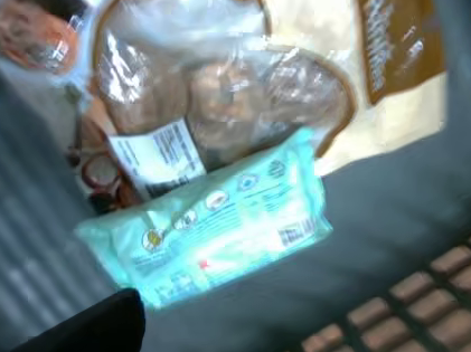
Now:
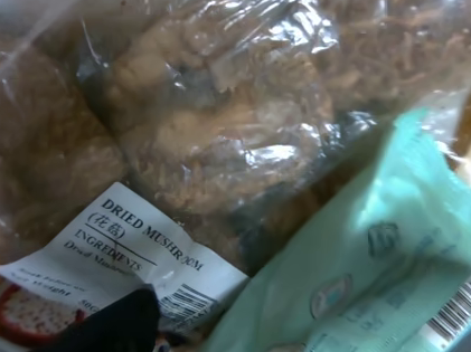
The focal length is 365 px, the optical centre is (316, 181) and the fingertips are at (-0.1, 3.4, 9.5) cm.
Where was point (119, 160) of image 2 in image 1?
[186, 110]
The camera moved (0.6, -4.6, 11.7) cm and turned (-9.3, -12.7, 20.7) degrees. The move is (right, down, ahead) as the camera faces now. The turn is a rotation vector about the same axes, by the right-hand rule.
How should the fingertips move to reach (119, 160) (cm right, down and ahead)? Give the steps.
In image 1: (186, 110)
Lens distortion: small
With the camera's turn undone = (186, 110) rotated by (9.3, 12.7, -20.7) degrees = (241, 89)
Disparity in x = 241 − 119 = 122 px
Pixels from centre = 241 − 316 = -75 px
Depth = (focal length × move right − pixels from centre × move ahead) / disparity = (365 × 0.6 − (-75) × 11.7) / 122 = (219 − (-877.5)) / 122 = 1096.5 / 122 = 9.0 cm
Right of the camera = (x − centre x) × depth / focal length = (119 − 316) × 9.0 / 365 = -4.9 cm
Down from the camera = (y − centre y) × depth / focal length = (160 − 181) × 9.0 / 365 = -0.5 cm
From the fingertips = (right, down, depth) − fingertips = (-4.9, -0.5, 9.0) − (-0.1, 3.4, 9.5) = (-4.8, -3.9, -0.5) cm
Between the fingers? no
